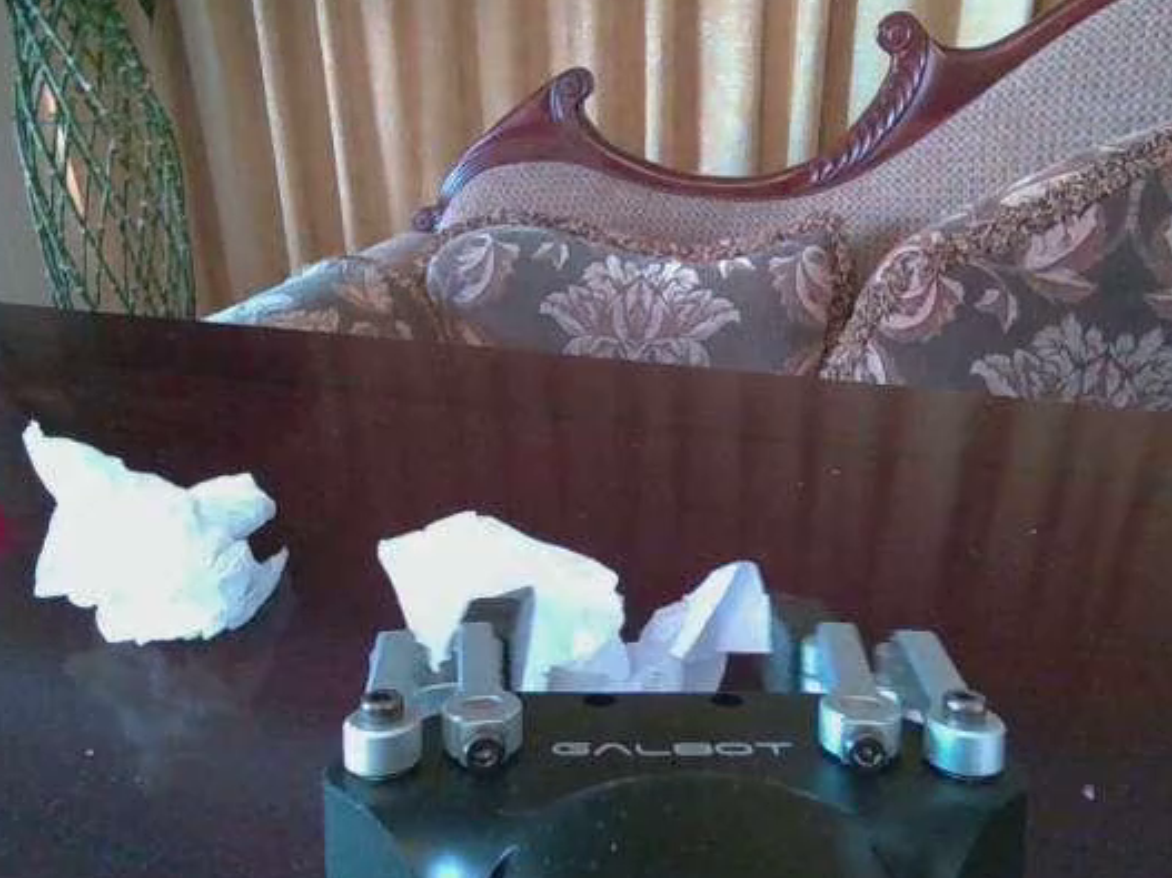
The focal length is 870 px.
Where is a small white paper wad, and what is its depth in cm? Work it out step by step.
Pixel: (145, 532)
Endpoints: (120, 640), (160, 476)
Size in the image = sqrt((160 - 120)**2 + (640 - 476)**2) = 169 px
Real size ~ 5.0 cm
Distance = focal length * real size / size in the image = 870 * 5.0 / 169 = 25.7 cm
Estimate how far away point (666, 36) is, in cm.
199.2
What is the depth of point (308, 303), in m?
1.356
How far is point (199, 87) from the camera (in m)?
2.396
